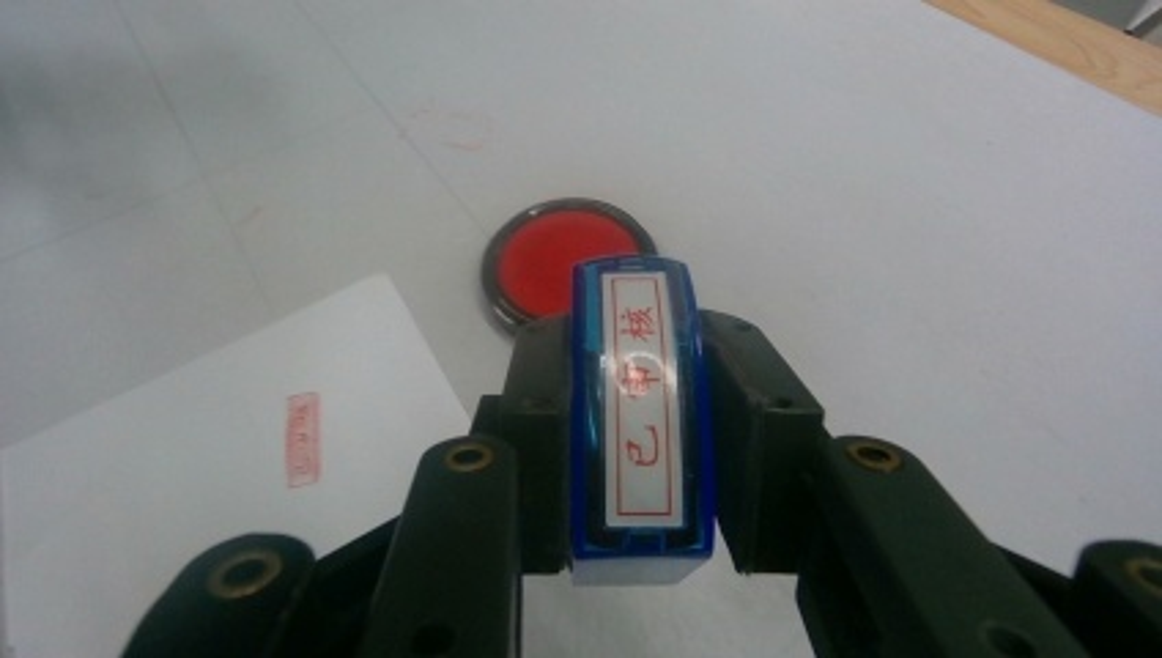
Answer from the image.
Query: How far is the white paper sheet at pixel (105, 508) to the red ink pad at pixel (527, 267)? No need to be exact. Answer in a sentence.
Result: The white paper sheet at pixel (105, 508) and the red ink pad at pixel (527, 267) sit about 17 centimetres from each other.
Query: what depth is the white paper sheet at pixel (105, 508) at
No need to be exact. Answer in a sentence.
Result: The range from the camera to the white paper sheet at pixel (105, 508) is 20 centimetres.
